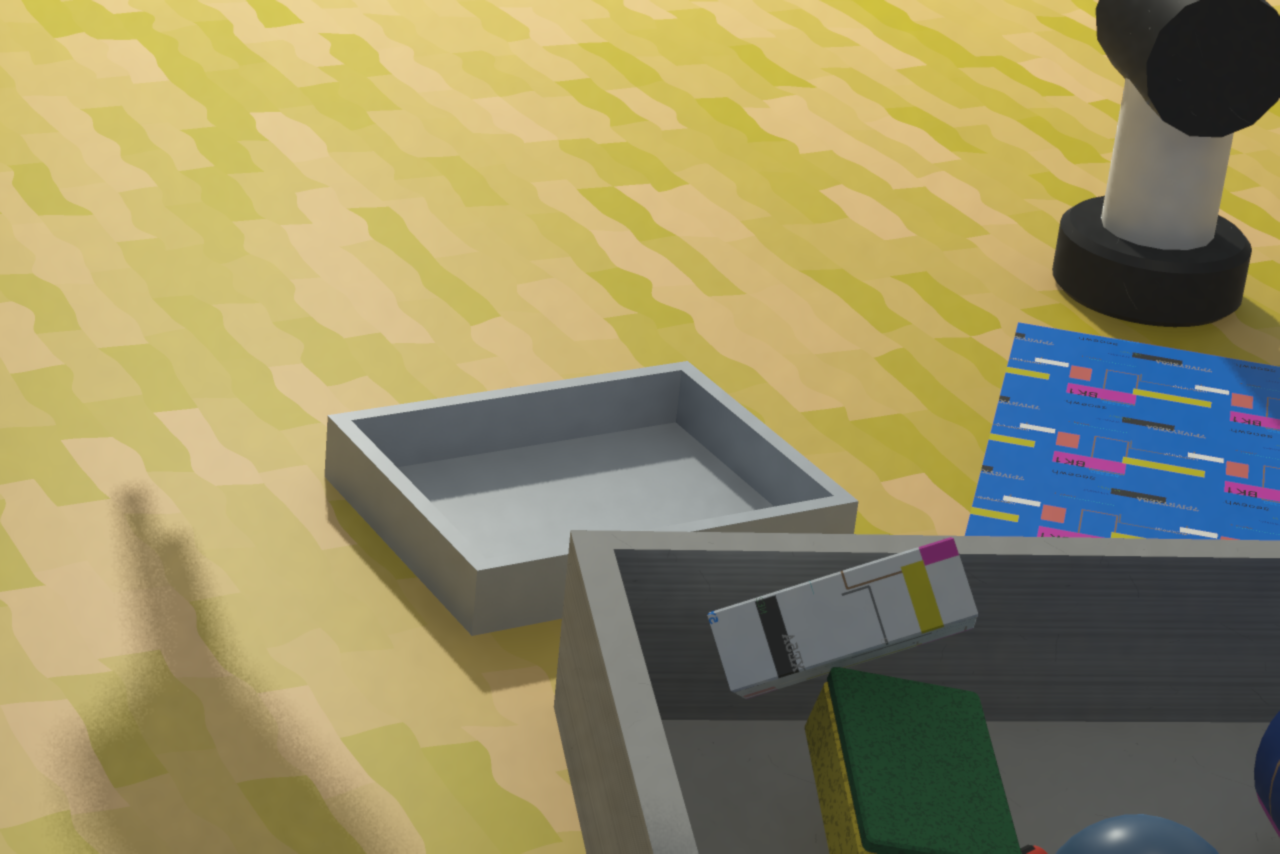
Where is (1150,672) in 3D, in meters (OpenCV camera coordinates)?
(0.193, 0.093, 1.131)

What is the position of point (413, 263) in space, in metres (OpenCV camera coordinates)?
(-0.112, -0.081, 1.479)

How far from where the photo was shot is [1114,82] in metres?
1.831

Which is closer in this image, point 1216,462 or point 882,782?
point 882,782

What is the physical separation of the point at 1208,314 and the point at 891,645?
0.549 meters

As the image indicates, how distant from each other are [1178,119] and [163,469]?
527 millimetres

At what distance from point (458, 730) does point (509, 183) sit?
0.547 meters

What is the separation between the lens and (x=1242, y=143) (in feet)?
5.752

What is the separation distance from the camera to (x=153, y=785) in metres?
1.044

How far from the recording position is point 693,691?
110.6 cm

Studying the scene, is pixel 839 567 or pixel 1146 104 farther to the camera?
pixel 1146 104

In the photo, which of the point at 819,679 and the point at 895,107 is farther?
the point at 895,107

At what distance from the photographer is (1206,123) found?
57.24 inches

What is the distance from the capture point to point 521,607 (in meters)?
1.164

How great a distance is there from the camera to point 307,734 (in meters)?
1.083

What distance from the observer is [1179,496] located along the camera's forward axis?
1282 millimetres

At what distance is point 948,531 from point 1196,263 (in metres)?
0.283
